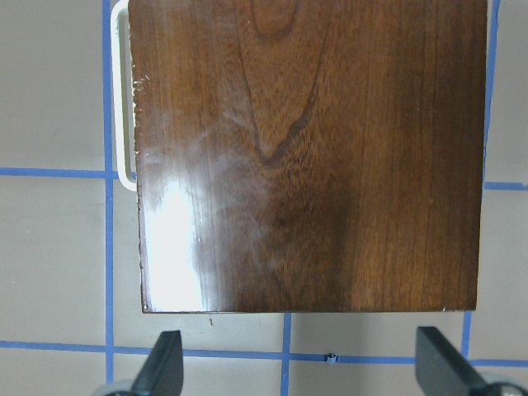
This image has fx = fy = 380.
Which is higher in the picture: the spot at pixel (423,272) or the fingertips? the spot at pixel (423,272)
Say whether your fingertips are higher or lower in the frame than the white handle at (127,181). lower
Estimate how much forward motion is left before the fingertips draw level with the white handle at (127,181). 18.9 cm
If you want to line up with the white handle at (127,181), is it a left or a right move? left
